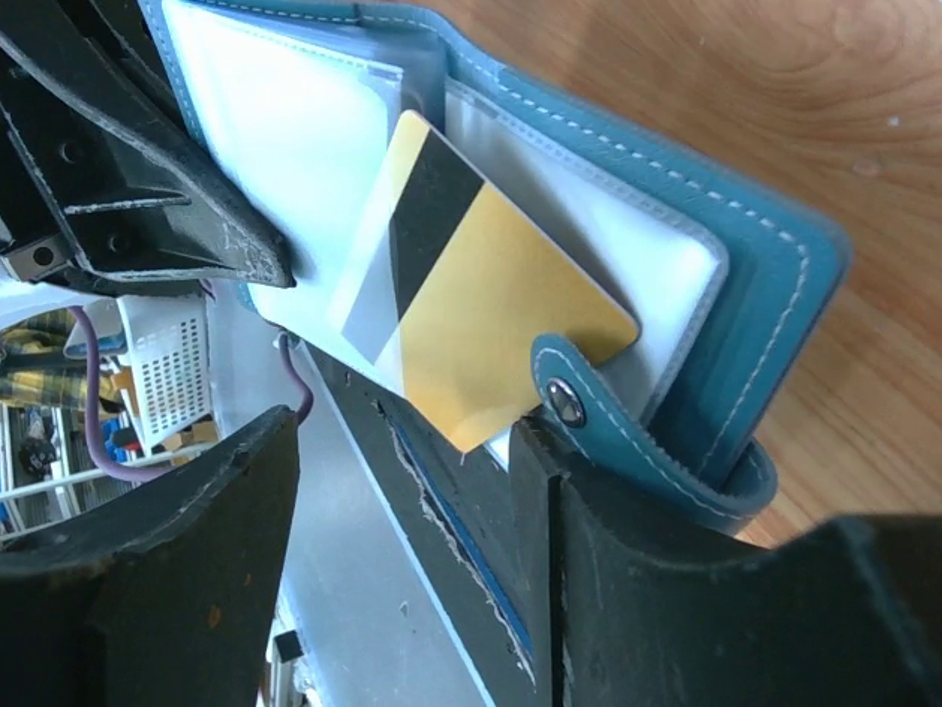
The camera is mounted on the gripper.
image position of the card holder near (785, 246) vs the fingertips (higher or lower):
higher
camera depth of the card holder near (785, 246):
9 centimetres
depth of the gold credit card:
12 centimetres
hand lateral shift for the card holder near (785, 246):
5 centimetres right
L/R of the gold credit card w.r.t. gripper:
right
